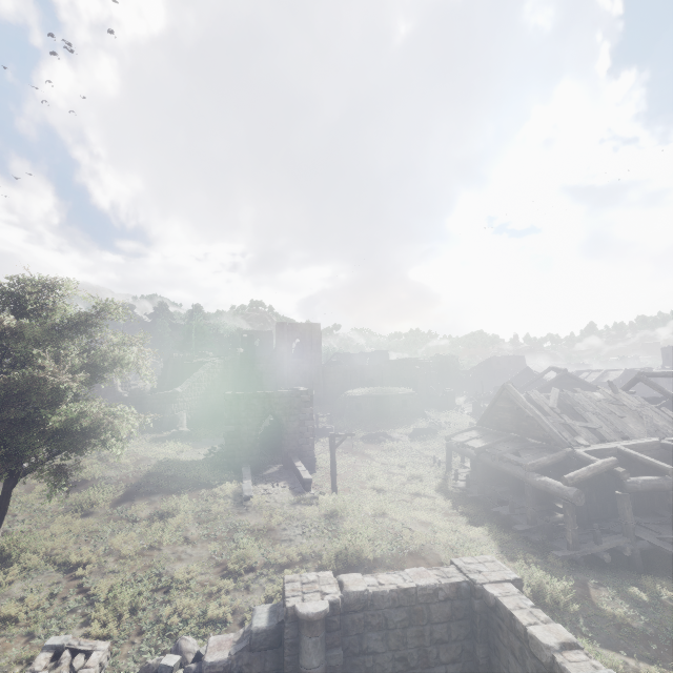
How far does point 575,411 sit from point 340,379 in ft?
98.3

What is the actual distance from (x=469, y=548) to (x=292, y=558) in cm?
663

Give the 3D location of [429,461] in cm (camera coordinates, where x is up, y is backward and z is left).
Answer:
(-991, -2675, -740)

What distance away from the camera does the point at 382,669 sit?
8.06 metres

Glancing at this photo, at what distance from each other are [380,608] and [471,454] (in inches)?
570

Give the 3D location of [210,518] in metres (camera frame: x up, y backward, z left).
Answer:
(-8.05, -14.85, 5.55)

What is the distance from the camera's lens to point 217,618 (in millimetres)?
9531

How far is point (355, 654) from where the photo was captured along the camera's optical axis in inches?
316

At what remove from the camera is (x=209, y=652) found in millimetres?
7723

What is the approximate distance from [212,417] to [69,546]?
25.3 meters

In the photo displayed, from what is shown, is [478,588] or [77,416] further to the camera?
[77,416]

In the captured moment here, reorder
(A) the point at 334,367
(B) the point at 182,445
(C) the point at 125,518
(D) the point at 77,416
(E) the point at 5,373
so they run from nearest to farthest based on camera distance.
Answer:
(D) the point at 77,416
(E) the point at 5,373
(C) the point at 125,518
(B) the point at 182,445
(A) the point at 334,367

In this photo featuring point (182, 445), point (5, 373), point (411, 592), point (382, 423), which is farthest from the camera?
point (382, 423)

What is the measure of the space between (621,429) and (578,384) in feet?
53.6

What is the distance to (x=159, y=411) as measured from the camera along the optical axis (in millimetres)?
33781

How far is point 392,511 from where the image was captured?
669 inches

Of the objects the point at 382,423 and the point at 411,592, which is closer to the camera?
the point at 411,592

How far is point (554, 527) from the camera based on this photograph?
603 inches

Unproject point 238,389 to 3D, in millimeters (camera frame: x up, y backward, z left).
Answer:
(-6623, -41969, 12263)

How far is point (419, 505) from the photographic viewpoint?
1886 centimetres

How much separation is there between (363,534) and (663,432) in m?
16.6

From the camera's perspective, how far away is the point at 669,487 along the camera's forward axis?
541 inches

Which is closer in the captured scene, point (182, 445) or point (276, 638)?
point (276, 638)
